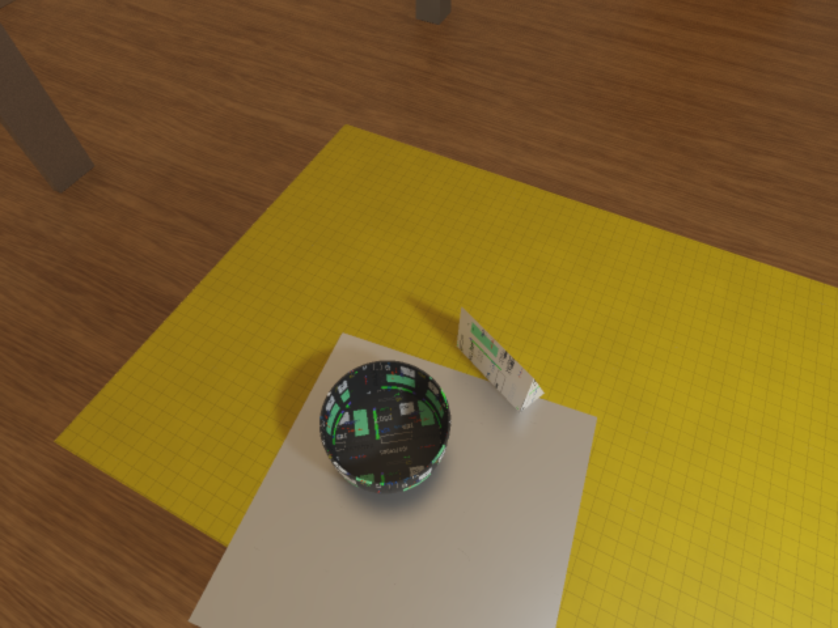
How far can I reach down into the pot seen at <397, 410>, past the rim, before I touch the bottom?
6.6 centimetres.
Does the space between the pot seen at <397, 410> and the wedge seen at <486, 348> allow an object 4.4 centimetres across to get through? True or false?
True.
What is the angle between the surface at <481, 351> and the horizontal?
90 deg.
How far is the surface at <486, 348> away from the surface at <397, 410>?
14.3 centimetres.
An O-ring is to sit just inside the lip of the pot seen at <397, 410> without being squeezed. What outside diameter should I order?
14.9 centimetres.
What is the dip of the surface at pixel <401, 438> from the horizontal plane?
0 deg.
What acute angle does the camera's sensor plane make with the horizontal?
33 deg.
